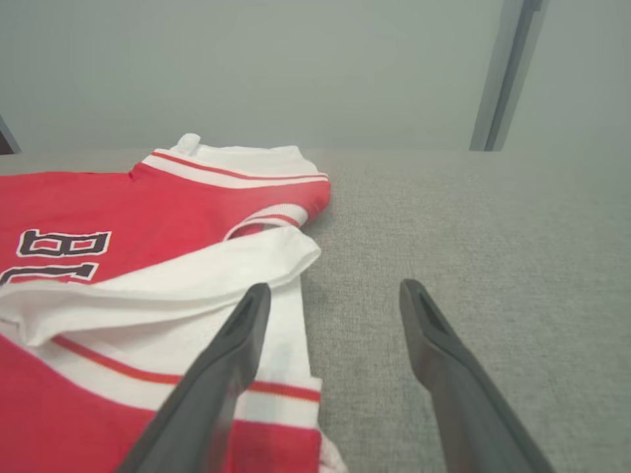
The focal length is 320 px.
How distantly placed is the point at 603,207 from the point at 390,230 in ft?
0.558

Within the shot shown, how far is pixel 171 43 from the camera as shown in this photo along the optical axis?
1.894 ft

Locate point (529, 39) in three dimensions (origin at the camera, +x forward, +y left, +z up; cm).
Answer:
(51.4, -34.1, 31.4)

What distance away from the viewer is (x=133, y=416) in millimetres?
108

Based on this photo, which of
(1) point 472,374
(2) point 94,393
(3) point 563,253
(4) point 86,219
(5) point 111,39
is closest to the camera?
(1) point 472,374

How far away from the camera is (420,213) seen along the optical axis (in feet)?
0.746

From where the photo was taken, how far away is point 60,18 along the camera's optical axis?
0.570m

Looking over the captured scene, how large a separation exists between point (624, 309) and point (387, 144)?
20.56 inches

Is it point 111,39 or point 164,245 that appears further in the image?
point 111,39

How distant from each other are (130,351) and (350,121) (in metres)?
0.578

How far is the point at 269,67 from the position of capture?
1.918ft

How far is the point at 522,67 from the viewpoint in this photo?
1.765 feet

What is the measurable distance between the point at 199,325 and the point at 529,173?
11.56 inches

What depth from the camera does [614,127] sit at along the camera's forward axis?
0.567m

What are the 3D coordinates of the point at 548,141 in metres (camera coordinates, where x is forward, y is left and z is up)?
(0.598, -0.438, 0.180)

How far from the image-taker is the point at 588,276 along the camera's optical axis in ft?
0.570

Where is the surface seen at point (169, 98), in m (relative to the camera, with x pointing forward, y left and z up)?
(0.635, 0.272, 0.256)

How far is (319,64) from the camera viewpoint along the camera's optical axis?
57.3 centimetres

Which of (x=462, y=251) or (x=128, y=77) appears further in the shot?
(x=128, y=77)

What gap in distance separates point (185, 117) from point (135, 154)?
0.341 metres

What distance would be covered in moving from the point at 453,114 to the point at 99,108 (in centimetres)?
67.4

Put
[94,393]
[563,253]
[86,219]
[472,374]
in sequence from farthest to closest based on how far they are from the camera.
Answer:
[86,219], [563,253], [94,393], [472,374]

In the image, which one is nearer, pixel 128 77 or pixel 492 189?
pixel 492 189
